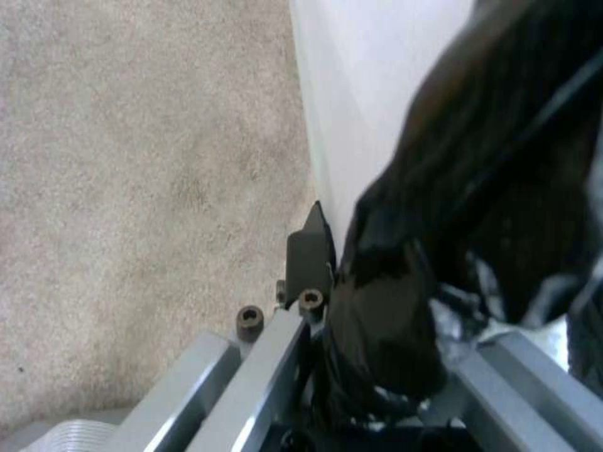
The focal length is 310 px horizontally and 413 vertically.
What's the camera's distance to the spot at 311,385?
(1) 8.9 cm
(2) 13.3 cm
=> (1)
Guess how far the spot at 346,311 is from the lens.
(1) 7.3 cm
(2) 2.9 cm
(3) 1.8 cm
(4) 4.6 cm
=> (1)
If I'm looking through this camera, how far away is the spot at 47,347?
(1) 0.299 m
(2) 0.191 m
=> (1)
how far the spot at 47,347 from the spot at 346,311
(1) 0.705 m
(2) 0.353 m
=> (2)
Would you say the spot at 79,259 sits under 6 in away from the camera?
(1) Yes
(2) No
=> (2)
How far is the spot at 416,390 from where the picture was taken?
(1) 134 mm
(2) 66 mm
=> (2)
